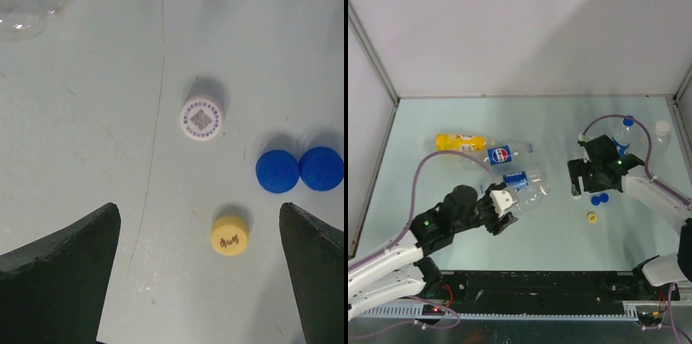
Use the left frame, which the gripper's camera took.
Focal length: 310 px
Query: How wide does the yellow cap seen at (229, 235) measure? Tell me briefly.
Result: Around 29 millimetres across.
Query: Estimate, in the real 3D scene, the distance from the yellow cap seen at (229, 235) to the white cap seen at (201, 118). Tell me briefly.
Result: 92 millimetres
